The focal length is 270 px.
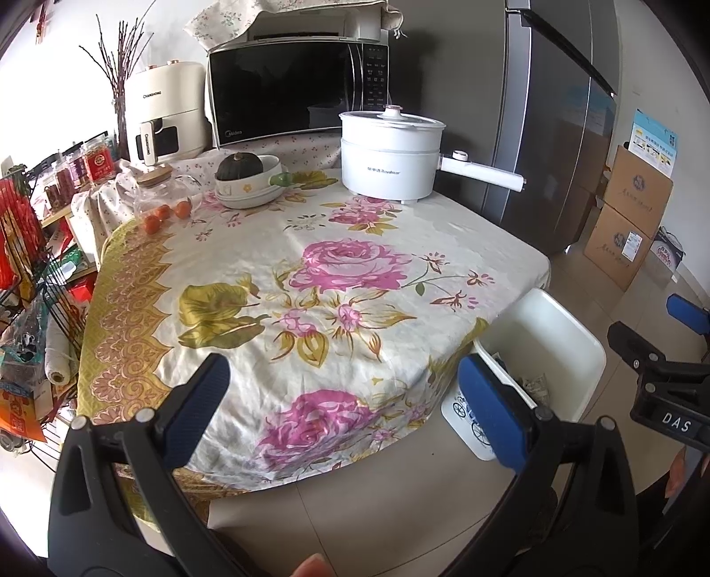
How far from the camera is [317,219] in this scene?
19.72 inches

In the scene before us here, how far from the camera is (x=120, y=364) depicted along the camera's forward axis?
0.244m

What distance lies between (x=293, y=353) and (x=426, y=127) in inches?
17.85

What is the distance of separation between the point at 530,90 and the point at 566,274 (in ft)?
2.601

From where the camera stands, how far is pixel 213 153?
602 mm

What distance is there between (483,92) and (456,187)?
0.298 meters

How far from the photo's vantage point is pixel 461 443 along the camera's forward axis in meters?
0.453

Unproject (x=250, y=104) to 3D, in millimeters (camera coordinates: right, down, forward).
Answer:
(-215, -406, 513)

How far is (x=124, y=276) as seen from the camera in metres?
0.372

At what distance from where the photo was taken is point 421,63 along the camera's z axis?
63.3 cm

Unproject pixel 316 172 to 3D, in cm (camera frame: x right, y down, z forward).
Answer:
(-7.2, -28.3, 68.6)

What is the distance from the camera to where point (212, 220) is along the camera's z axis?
509 millimetres

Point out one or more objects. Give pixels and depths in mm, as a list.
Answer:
- counter (311, 284): 368 mm

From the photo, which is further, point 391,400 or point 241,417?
point 391,400

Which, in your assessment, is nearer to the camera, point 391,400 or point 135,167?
point 391,400

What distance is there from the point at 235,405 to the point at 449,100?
0.837m

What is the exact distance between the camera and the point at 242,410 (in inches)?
8.93

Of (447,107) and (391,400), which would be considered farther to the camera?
(447,107)
